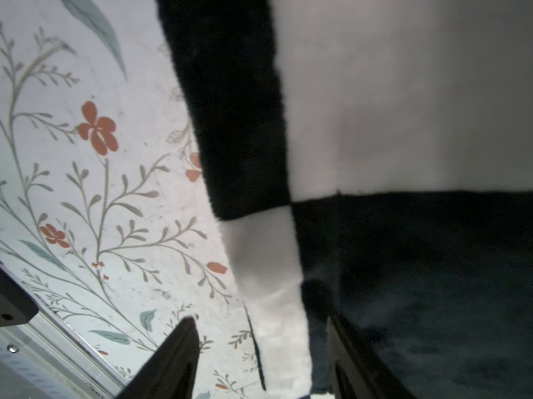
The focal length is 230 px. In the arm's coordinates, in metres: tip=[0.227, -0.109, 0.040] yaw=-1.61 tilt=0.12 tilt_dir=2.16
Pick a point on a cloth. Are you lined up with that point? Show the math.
Cloth: at (386, 121)
Going straight down, the gripper lands at: (263, 283)
Offset right in the image ≈ 0.040 m
Offset up in the image ≈ 0.075 m
Image right, in the arm's axes = (cos(yaw), sin(yaw)) = (cos(-1.61), sin(-1.61)) = (-0.039, -0.999)
Image up, in the arm's axes = (-sin(yaw), cos(yaw)) = (0.999, -0.039)
Move = offset right × image right + offset up × image up = 0.040 × (-0.039, -0.999) + 0.075 × (0.999, -0.039) = (0.073, -0.043) m
Target = tip + move = (0.227, -0.109) + (0.073, -0.043) = (0.300, -0.152) m
Length of the move = √(0.073² + (-0.043)²) = 0.085 m
Lined up (within 0.02 m)? 0.085 ≥ 0.02, so no
